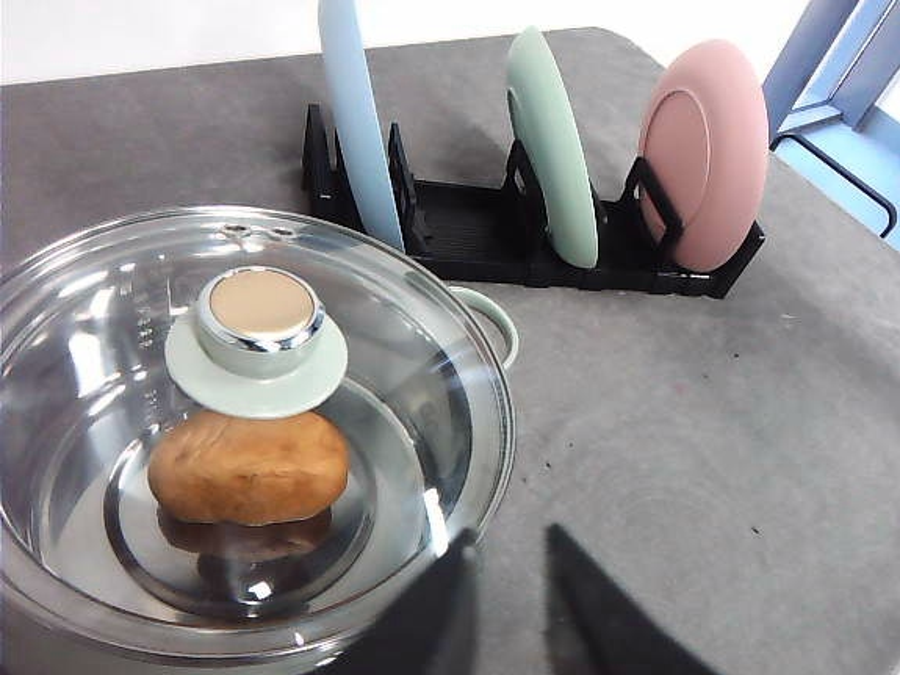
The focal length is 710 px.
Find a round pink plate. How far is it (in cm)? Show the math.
Pixel: (708, 149)
Edge pixels: (704, 43), (704, 271)
Apparent size = 271 - 43 = 228 px
Actual size ≈ 19.4 cm
Distance = focal length · actual size / apparent size = 710 · 19.4 / 228 = 60.4 cm
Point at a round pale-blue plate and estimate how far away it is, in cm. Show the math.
Pixel: (357, 110)
Edge pixels: (335, 131), (380, 122)
Apparent size = √((380 - 335)² + (131 - 122)²) = 46 px
Actual size ≈ 3.0 cm
Distance = focal length · actual size / apparent size = 710 · 3.0 / 46 = 46.3 cm
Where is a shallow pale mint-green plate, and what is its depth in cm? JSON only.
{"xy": [551, 141], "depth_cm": 53.9}
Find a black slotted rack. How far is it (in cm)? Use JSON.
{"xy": [471, 220], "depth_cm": 67.7}
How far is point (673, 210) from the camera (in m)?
0.653
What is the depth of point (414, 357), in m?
0.412
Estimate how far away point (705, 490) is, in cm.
55.3
